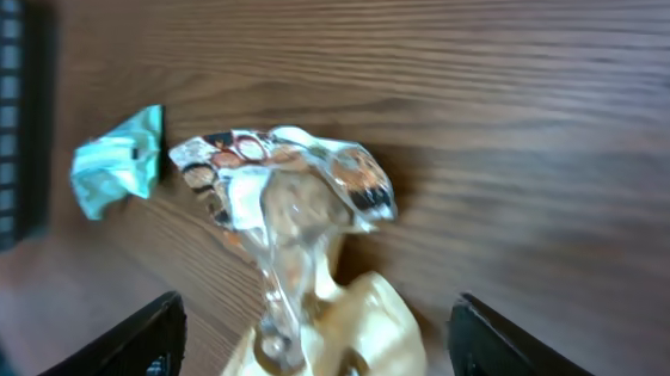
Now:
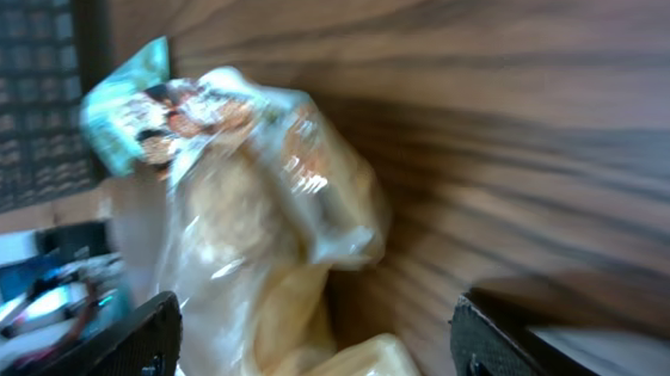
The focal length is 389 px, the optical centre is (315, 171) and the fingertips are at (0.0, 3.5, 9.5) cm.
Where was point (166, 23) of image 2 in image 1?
[159, 94]
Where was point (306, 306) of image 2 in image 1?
[333, 257]
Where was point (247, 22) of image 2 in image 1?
[261, 99]
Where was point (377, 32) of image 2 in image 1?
[360, 111]
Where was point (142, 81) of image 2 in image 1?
[144, 137]
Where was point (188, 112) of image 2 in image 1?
[236, 152]
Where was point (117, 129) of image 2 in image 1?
[106, 176]
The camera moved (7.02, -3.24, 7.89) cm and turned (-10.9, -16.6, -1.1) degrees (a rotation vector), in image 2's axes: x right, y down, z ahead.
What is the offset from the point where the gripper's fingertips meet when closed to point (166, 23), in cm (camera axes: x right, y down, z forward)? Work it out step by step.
Match in image 1: (159, 94)
Lens distortion: small
Corrected for the turn = (159, 94) rotated by (10.9, 16.6, 1.1) degrees = (277, 19)
Disparity in x = 277 - 166 = 111 px
Pixels from centre = 277 - 315 = -38 px
Depth = (focal length · move right - pixels from centre · move ahead) / disparity = (389 · 7.02 - (-38) · 7.89) / 111 = (2730.78 - (-299.82)) / 111 = 3030.6 / 111 = 27.3 cm
Right of the camera = (x - centre x) · depth / focal length = (166 - 315) · 27.3 / 389 = -10.5 cm
Down from the camera = (y - centre y) · depth / focal length = (23 - 171) · 27.3 / 389 = -10.4 cm
Offset = (right, down, depth) - fingertips = (-10.5, -10.4, 27.3) - (0.0, 3.5, 9.5) = (-10.5, -13.9, 17.8) cm
Between the fingers? no
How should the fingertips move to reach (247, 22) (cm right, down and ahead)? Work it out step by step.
Match in image 1: (261, 99)
Lens distortion: small
Corrected for the turn = (261, 99) rotated by (10.9, 16.6, 1.1) degrees = (377, 18)
Disparity in x = 377 - 247 = 130 px
Pixels from centre = 377 - 315 = 62 px
Depth = (focal length · move right - pixels from centre · move ahead) / disparity = (389 · 7.02 - 62 · 7.89) / 130 = (2730.78 - 489.18) / 130 = 2241.6 / 130 = 17.2 cm
Right of the camera = (x - centre x) · depth / focal length = (247 - 315) · 17.2 / 389 = -3.0 cm
Down from the camera = (y - centre y) · depth / focal length = (22 - 171) · 17.2 / 389 = -6.6 cm
Offset = (right, down, depth) - fingertips = (-3.0, -6.6, 17.2) - (0.0, 3.5, 9.5) = (-3.0, -10.1, 7.7) cm
Between the fingers? no
